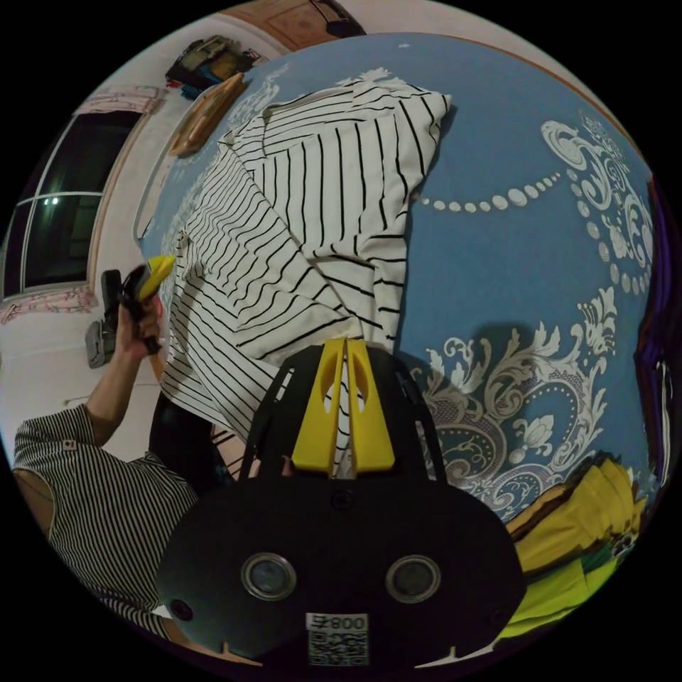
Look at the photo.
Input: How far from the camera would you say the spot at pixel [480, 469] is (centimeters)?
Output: 21
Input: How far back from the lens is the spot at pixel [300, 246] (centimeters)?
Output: 30
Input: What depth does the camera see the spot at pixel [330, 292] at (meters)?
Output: 0.28
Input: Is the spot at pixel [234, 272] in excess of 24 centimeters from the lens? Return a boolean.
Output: true
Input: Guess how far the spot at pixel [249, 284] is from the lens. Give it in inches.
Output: 14
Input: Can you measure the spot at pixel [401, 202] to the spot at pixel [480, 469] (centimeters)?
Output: 38
